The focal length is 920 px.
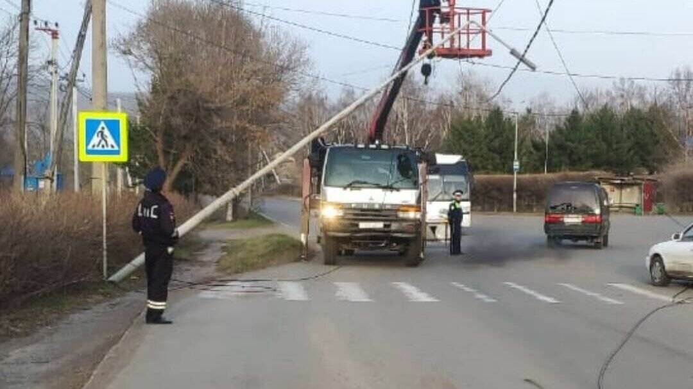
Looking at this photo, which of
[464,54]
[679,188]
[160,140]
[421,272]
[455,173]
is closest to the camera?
[421,272]

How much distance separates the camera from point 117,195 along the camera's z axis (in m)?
21.6

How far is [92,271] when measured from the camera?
50.5 ft

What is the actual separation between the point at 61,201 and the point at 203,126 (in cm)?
2626

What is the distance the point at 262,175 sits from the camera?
77.7ft

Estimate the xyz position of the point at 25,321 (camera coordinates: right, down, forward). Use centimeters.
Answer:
(-402, 159, 1154)

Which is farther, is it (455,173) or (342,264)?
(455,173)

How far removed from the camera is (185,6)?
4925cm

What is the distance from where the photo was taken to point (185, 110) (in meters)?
41.8

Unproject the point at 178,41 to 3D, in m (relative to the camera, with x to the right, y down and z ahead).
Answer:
(-8.31, -7.59, 45.69)

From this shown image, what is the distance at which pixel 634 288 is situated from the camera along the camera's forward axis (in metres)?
18.3

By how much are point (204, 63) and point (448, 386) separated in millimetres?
38101

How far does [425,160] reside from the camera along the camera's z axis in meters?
22.4

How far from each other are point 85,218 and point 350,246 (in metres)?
8.07

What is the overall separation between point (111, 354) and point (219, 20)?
4082 centimetres

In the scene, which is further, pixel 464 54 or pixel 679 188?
pixel 679 188

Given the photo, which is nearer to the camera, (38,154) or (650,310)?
(650,310)

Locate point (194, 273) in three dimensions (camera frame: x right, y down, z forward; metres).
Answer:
(-3.33, 1.73, 20.17)

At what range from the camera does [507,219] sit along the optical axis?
57094 mm

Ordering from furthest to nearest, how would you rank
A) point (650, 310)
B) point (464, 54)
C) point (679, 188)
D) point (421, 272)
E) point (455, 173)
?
1. point (679, 188)
2. point (455, 173)
3. point (464, 54)
4. point (421, 272)
5. point (650, 310)

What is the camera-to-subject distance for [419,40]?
2931cm

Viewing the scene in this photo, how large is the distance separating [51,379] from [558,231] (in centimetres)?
2504

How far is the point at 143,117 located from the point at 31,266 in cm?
3151
